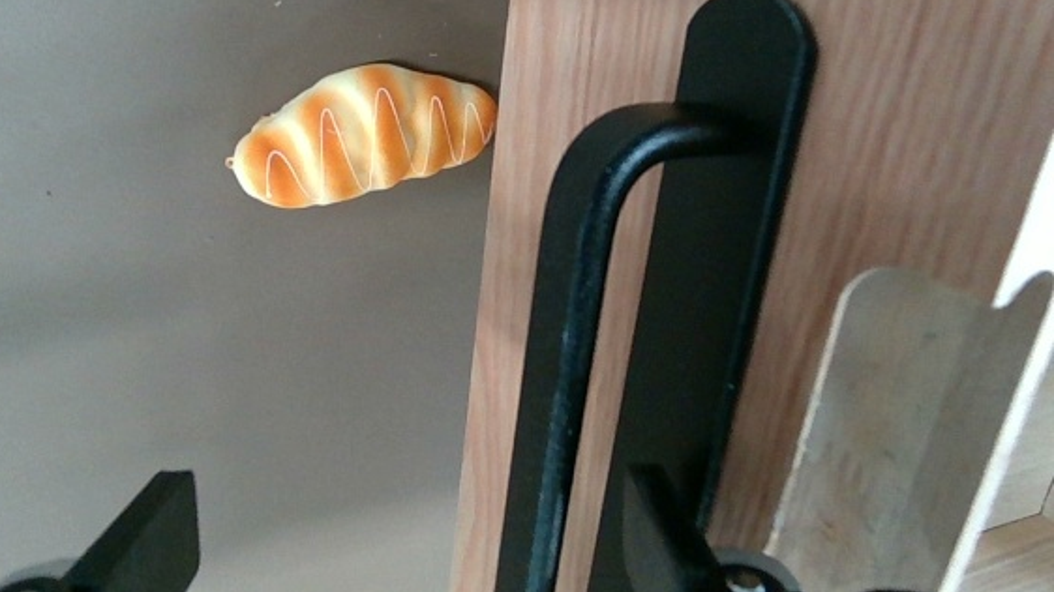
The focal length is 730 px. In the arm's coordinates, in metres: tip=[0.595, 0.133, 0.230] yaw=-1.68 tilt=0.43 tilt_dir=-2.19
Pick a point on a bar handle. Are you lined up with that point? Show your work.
Bar handle: at (557, 371)
Spot straight below the gripper: (266, 181)
Error right in the picture ≈ 0.019 m
Error up in the picture ≈ 0.034 m, after correcting for the viewing angle (in raw pixels, the point is below the landing spot)
Picture right, in the arm's axes = (cos(yaw), sin(yaw)) = (cos(-1.68), sin(-1.68)) = (-0.109, -0.994)
Picture up, in the arm's axes = (-sin(yaw), cos(yaw)) = (0.994, -0.109)
Move = error right × picture right + error up × picture up = 0.019 × (-0.109, -0.994) + 0.034 × (0.994, -0.109) = (0.032, -0.023) m
Target = tip + move = (0.595, 0.133) + (0.032, -0.023) = (0.627, 0.110) m
Length of the move = √(0.032² + (-0.023)²) = 0.039 m
Lined up (within 0.02 m)? 0.039 ≥ 0.02, so no
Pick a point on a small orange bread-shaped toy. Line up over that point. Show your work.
Small orange bread-shaped toy: at (361, 135)
Spot straight below the gripper: (266, 181)
Error right in the picture ≈ 0.044 m
Error up in the picture ≈ 0.018 m
Picture right, in the arm's axes = (cos(yaw), sin(yaw)) = (cos(-1.68), sin(-1.68)) = (-0.109, -0.994)
Picture up, in the arm's axes = (-sin(yaw), cos(yaw)) = (0.994, -0.109)
Move = error right × picture right + error up × picture up = 0.044 × (-0.109, -0.994) + 0.018 × (0.994, -0.109) = (0.013, -0.046) m
Target = tip + move = (0.595, 0.133) + (0.013, -0.046) = (0.608, 0.087) m
Length of the move = √(0.013² + (-0.046)²) = 0.048 m
Lined up before moving (within 0.02 m)? 0.048 ≥ 0.02, so no
